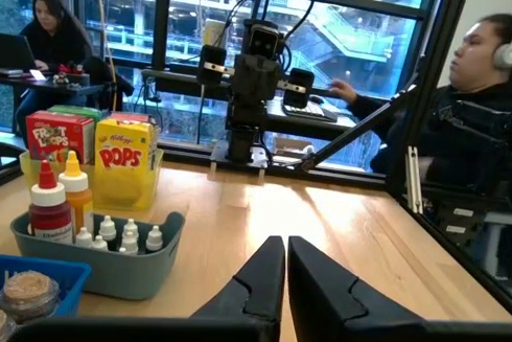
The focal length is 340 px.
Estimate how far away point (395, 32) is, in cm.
341.0
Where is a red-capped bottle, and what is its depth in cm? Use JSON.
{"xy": [50, 207], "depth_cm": 31.4}
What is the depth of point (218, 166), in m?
0.746
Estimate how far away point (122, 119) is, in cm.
49.1
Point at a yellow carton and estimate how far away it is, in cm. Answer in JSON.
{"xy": [126, 166], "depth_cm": 49.0}
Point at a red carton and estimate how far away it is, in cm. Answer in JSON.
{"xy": [62, 132], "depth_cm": 45.8}
